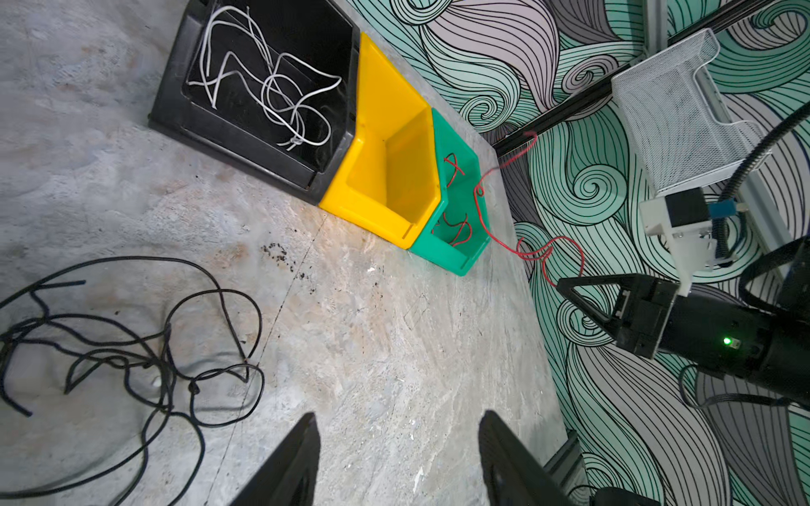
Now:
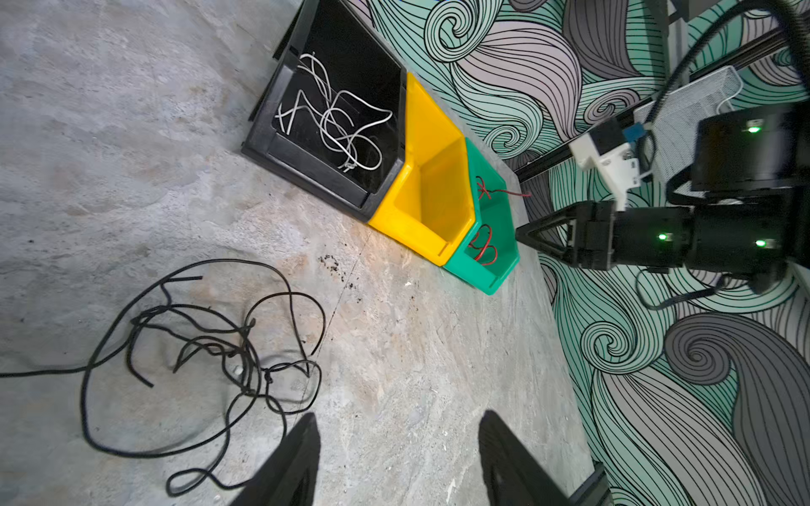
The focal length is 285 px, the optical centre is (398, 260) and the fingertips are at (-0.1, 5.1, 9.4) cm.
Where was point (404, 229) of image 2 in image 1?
[361, 211]
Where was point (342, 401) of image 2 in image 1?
[292, 402]
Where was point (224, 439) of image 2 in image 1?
[140, 461]
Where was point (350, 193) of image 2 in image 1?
[293, 172]
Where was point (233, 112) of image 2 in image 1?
[145, 78]
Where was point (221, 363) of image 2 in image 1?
[124, 379]
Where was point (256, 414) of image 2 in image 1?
[182, 428]
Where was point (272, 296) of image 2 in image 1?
[200, 294]
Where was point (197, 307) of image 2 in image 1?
[89, 316]
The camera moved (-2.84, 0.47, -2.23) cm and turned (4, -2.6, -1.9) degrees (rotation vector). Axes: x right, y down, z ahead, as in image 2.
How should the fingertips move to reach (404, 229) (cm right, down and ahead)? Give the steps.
Same point in image 1: (361, 211)
Lens distortion: small
With the camera's turn undone = (361, 211) rotated by (-4, 2.6, 1.9) degrees = (376, 230)
Disparity in x = 376 - 404 = -28 px
Pixels from centre = 376 - 398 = -22 px
Depth = (focal length × move right - pixels from centre × move ahead) / disparity = (285 × (-2.84) - (-22) × (-2.23)) / (-28) = (-809.4 - 49.06) / (-28) = -858.46 / (-28) = 30.7 cm
Right of the camera ≈ 0.6 cm
Down from the camera ≈ -3.1 cm
Offset = (right, down, depth) - fingertips = (0.6, -3.1, 30.7) - (-0.1, 5.1, 9.4) = (0.7, -8.2, 21.3) cm
Would the fingertips close on that exact spot? no
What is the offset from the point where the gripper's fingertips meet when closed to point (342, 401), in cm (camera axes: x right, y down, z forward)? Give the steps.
Same point in image 1: (292, 402)
Lens distortion: small
With the camera's turn undone = (292, 402) rotated by (-4, 2.6, 1.9) degrees = (298, 422)
Disparity in x = 298 - 342 = -44 px
Pixels from centre = 298 - 398 = -100 px
Depth = (focal length × move right - pixels from centre × move ahead) / disparity = (285 × (-2.84) - (-100) × (-2.23)) / (-44) = (-809.4 - 223) / (-44) = -1032.4 / (-44) = 23.5 cm
Right of the camera ≈ -4.6 cm
Down from the camera ≈ 10.9 cm
Offset = (right, down, depth) - fingertips = (-4.6, 10.9, 23.5) - (-0.1, 5.1, 9.4) = (-4.5, 5.8, 14.1) cm
Would the fingertips close on that exact spot? no
